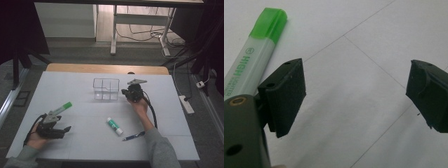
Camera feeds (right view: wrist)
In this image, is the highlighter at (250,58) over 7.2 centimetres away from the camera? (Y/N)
Y.

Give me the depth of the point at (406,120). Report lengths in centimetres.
Roughly 11.6 centimetres.

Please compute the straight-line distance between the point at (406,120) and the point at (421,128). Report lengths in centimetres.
Roughly 1.2 centimetres.

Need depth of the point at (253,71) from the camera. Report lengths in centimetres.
Roughly 13.1 centimetres.

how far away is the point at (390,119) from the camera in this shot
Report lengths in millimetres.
Roughly 117 millimetres.

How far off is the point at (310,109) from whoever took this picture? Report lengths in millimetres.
Roughly 125 millimetres.

